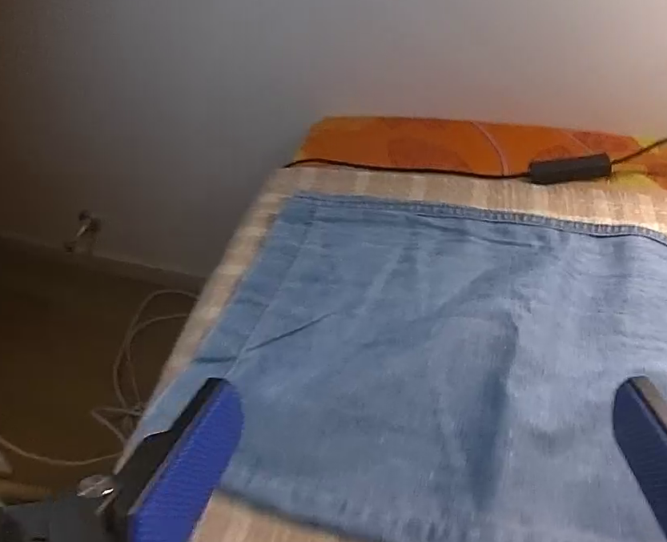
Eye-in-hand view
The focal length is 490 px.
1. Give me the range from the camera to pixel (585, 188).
It's roughly 0.334 m from the lens.
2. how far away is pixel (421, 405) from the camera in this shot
Roughly 0.244 m.
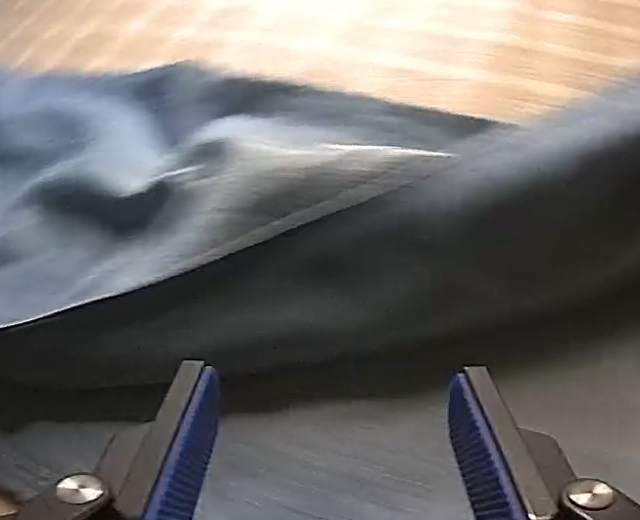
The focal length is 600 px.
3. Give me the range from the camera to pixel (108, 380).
It's roughly 0.213 m from the lens.
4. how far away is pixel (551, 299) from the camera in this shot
Roughly 0.202 m.
